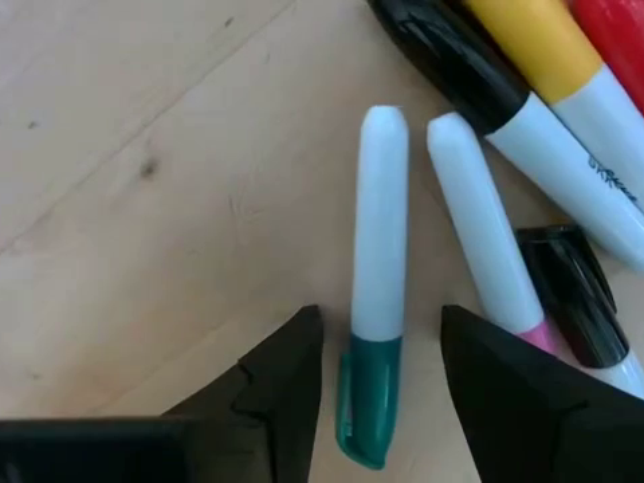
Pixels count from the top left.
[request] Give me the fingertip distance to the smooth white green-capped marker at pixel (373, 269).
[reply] 0.025 metres
